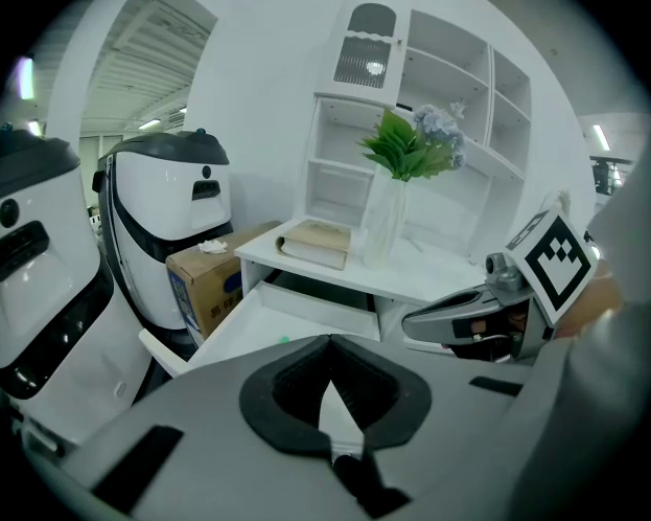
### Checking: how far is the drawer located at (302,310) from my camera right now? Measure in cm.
43.1 cm

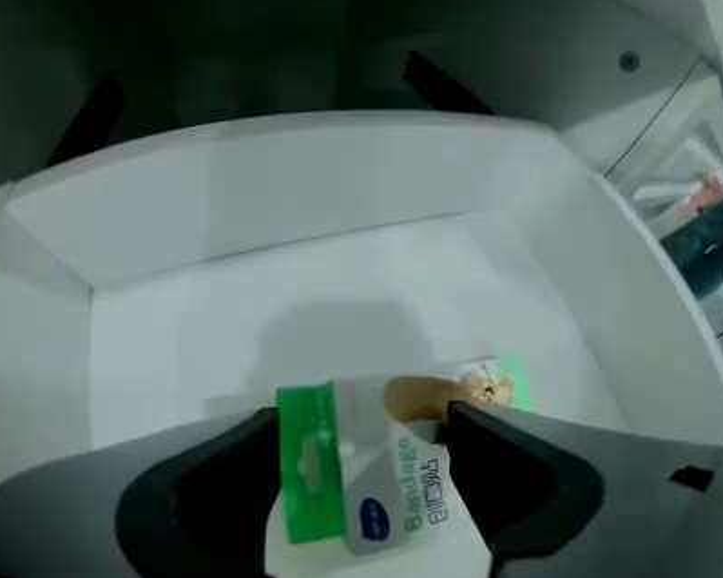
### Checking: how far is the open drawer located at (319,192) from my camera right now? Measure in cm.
14.0 cm

